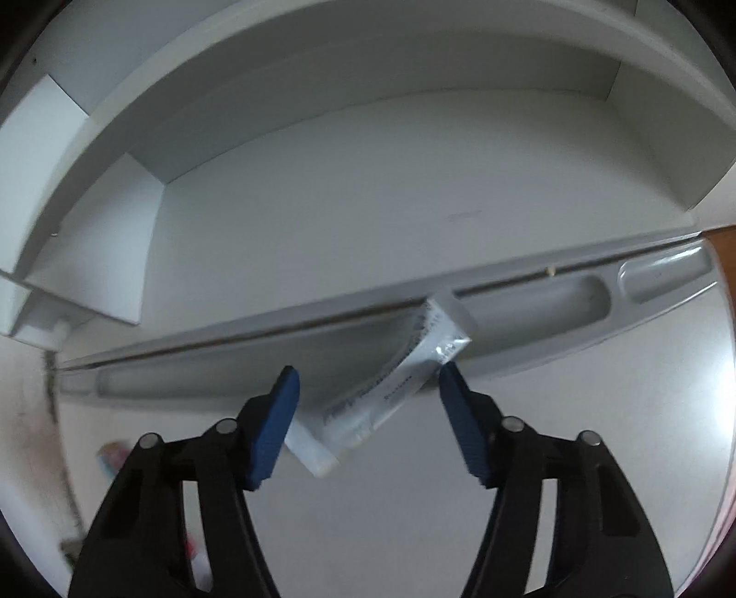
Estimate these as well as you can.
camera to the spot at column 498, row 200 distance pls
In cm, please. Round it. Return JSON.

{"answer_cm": 15}

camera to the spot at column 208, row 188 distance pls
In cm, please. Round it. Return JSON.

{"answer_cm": 19}

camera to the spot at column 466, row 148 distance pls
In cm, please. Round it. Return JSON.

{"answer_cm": 16}

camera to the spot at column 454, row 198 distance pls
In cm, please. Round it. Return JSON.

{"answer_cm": 15}

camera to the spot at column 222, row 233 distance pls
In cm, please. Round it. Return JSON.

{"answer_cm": 17}

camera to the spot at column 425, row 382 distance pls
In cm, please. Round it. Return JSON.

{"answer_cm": 12}

